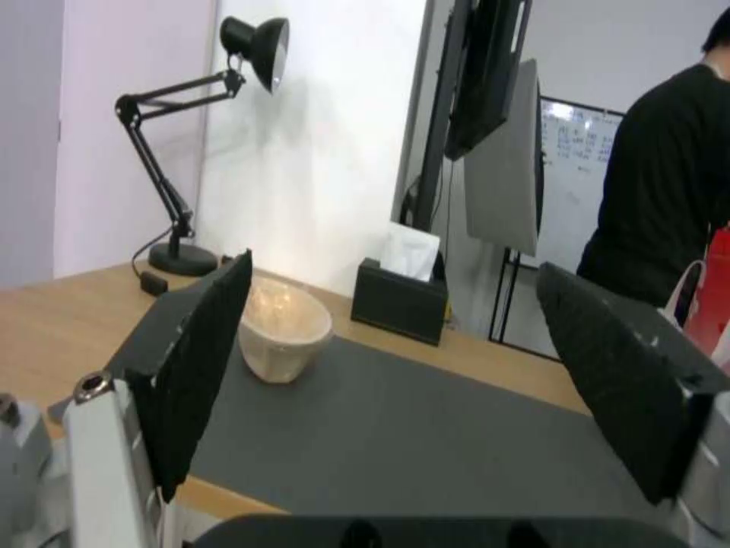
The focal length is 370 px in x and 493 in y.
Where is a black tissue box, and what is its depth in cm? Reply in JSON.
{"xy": [396, 303], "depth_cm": 78.2}
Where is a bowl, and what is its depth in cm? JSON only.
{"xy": [277, 348], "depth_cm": 44.5}
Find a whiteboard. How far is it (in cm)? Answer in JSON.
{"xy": [579, 134], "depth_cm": 247.2}
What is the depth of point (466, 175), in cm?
211.1
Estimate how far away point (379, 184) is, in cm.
93.0
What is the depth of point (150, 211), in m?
0.979
